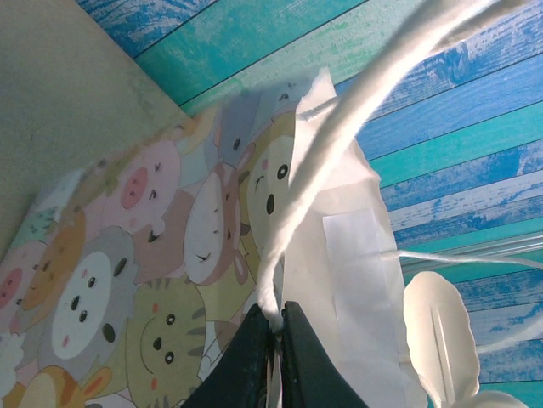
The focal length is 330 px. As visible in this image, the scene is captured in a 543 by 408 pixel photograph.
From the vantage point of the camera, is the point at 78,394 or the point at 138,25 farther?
the point at 138,25

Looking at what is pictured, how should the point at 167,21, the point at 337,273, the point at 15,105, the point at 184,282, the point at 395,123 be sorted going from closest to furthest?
1. the point at 184,282
2. the point at 337,273
3. the point at 15,105
4. the point at 167,21
5. the point at 395,123

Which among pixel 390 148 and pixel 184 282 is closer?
pixel 184 282

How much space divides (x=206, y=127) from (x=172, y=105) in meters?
0.37

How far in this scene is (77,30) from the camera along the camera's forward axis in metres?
0.38

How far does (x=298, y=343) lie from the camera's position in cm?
7.2

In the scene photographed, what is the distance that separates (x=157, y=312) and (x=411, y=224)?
2.599 ft

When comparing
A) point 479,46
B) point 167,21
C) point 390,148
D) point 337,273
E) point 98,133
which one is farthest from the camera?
point 390,148

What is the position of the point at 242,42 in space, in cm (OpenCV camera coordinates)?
(-4.0, -22.3, 45.4)

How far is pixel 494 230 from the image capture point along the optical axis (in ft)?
2.76

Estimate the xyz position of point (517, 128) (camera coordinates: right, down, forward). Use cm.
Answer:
(43.4, -13.2, 57.5)

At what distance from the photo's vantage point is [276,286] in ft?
0.32

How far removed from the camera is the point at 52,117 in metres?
0.32

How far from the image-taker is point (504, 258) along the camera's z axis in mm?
857

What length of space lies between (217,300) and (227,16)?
0.41 metres

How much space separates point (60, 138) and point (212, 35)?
240mm

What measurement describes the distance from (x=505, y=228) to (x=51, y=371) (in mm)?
971

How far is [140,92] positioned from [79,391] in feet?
1.29

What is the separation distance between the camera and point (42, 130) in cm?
31.1

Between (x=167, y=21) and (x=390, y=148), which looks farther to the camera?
(x=390, y=148)

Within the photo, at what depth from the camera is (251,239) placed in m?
0.12

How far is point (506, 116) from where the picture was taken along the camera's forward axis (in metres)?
0.55

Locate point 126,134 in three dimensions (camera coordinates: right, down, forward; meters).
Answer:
(-0.176, -0.084, 0.402)
